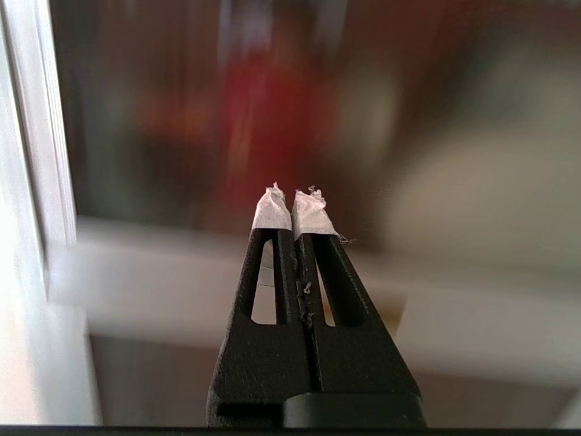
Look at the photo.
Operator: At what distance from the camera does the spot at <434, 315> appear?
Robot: 44.9 cm
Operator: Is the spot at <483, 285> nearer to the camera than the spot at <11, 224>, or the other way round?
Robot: the spot at <11, 224>
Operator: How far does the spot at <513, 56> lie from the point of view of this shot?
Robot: 31.7 cm
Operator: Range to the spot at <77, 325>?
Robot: 43.8 cm
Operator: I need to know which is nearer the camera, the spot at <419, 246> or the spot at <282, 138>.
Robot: the spot at <282, 138>
